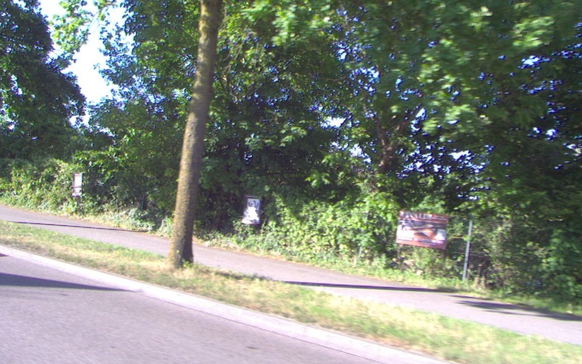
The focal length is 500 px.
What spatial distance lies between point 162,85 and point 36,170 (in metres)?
8.35

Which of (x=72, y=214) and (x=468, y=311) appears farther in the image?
(x=72, y=214)

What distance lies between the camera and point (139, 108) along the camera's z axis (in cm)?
1568

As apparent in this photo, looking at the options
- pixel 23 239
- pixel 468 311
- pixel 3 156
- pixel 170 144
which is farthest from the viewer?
pixel 3 156

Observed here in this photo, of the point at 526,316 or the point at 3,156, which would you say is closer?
the point at 526,316

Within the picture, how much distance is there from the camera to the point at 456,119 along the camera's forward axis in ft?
25.4

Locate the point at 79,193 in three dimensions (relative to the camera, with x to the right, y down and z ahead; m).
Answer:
(-8.19, 0.40, 18.54)

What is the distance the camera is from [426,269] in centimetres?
1310

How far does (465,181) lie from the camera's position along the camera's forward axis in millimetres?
15932

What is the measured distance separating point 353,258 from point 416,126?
588cm

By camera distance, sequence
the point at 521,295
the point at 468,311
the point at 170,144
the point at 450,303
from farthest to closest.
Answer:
the point at 170,144, the point at 521,295, the point at 450,303, the point at 468,311

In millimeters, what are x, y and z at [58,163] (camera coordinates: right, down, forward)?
(-9336, -737, 19221)

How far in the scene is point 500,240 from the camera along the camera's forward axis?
12578 mm

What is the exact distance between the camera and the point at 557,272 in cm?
1221

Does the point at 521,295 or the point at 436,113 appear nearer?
the point at 436,113

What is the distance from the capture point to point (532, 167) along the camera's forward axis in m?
13.7

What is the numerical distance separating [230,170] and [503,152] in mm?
7479

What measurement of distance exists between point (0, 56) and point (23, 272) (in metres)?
7.50

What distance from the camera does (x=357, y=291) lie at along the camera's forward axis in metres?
10.3

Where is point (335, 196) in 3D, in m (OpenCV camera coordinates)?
(1.36, 0.44, 15.81)

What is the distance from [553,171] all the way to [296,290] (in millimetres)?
8277

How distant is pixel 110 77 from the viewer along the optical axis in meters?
15.4

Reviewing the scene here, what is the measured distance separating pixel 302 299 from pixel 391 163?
27.3ft
